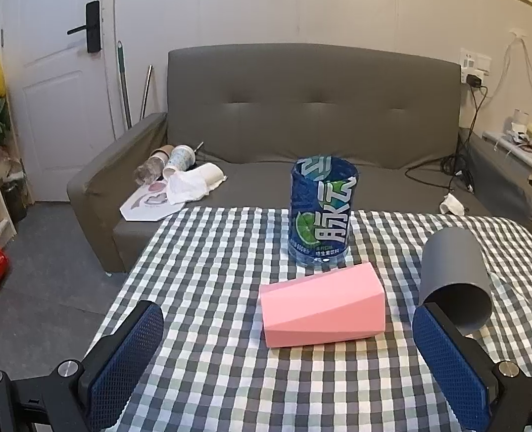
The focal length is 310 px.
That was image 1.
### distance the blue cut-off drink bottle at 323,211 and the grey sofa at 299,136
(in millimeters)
851 millimeters

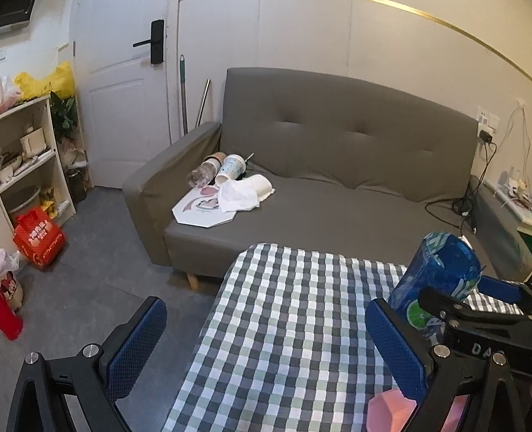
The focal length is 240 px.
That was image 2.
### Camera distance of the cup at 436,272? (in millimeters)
158 millimeters

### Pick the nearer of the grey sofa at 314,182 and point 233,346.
Point 233,346

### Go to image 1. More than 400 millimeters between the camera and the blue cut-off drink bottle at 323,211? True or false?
False

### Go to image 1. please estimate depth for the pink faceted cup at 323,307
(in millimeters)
219 millimeters

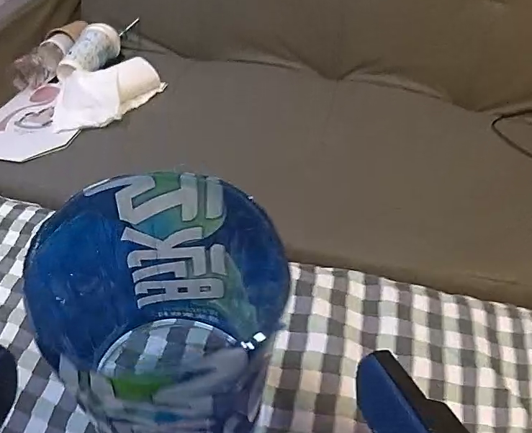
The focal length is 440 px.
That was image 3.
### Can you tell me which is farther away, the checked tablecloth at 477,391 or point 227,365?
The checked tablecloth at 477,391

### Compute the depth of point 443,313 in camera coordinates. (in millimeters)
226 millimeters

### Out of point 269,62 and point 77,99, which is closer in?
Point 77,99

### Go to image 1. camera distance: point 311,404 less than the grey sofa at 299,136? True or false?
True

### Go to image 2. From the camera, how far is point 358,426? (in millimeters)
134 millimeters

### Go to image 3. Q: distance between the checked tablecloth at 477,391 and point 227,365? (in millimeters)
165 millimeters

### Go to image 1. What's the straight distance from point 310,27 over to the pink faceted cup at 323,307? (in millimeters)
1120 millimeters

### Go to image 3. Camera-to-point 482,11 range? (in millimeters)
737 millimeters

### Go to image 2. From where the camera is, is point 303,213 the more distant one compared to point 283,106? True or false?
False

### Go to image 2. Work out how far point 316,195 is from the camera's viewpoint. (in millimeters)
879 millimeters

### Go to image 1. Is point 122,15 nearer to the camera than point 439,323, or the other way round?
Point 439,323

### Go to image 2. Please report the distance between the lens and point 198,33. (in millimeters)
874 millimeters

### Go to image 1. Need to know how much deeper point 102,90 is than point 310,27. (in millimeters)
198 millimeters

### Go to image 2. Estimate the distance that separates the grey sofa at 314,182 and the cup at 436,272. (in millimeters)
837 millimeters

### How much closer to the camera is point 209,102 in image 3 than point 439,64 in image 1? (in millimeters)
168 millimeters

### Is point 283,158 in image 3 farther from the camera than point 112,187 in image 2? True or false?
False

